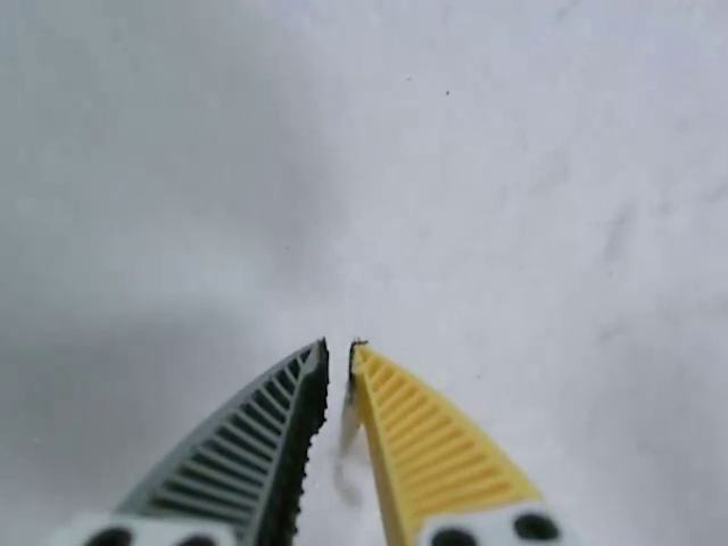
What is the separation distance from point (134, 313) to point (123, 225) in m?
0.028

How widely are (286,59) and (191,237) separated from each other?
0.061 m

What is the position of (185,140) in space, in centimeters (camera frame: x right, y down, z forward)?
(-5.5, -4.1, 15.7)

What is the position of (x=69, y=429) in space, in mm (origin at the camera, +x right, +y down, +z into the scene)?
(-99, 51, 172)

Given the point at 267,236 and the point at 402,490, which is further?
the point at 267,236

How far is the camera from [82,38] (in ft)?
0.505

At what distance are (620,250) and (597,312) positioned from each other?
0.020 metres

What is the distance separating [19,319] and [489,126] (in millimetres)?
161

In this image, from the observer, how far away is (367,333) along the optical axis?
164 mm

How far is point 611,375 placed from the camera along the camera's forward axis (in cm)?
16.1

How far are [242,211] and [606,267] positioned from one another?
0.113 metres

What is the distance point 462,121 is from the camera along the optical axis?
0.502ft

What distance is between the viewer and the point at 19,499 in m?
0.176

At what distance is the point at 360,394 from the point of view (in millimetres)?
121

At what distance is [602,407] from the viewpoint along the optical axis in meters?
0.163

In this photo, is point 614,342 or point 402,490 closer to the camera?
point 402,490

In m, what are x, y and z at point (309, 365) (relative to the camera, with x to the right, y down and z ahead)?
(-0.013, 0.021, 0.121)

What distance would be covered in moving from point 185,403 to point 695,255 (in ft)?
0.544

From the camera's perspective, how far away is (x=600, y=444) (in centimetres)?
16.5

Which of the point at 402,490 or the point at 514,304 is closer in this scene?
the point at 402,490

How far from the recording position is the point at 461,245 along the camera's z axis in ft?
0.520
